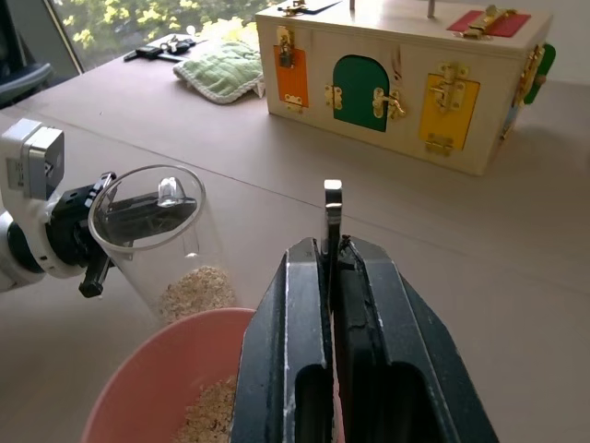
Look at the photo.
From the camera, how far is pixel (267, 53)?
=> That's 43.0 cm.
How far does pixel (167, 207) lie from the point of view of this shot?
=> I'd say 24.6 cm.
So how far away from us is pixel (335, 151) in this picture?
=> That's 43.3 cm.
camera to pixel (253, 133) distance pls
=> Its depth is about 48.2 cm.
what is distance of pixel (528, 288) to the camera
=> Roughly 27.9 cm.
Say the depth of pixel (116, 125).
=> Pixel (116, 125) sits about 53.9 cm away.
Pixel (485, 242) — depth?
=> About 31.5 cm from the camera.
